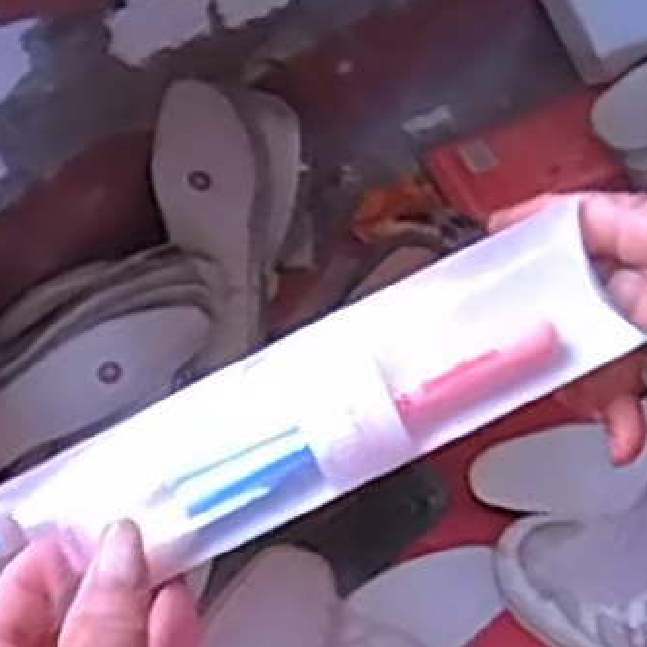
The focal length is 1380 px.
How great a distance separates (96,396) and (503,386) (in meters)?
0.60

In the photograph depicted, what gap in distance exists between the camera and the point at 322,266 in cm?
106.0

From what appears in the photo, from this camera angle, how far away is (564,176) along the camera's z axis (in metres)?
1.13

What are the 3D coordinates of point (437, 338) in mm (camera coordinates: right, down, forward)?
(32, 4, 386)

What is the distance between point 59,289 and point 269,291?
171 mm

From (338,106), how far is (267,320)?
0.578 ft

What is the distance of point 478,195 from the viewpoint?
3.633 ft

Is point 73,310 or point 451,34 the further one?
point 451,34

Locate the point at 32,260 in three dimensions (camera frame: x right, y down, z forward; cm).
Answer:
(-20.0, -4.4, 96.3)

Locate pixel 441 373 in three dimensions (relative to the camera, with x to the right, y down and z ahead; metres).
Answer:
(0.033, 0.014, 0.383)

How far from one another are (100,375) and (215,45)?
238mm

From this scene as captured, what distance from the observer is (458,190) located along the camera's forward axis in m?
1.11

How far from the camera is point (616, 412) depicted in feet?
1.32

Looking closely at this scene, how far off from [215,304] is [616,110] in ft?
1.17

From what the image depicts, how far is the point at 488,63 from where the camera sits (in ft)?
3.80

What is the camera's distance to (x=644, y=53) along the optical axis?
1.12m

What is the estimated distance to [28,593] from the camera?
1.273 ft

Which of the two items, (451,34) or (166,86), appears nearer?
(166,86)

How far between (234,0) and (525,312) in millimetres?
591

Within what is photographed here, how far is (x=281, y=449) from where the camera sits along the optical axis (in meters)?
0.39
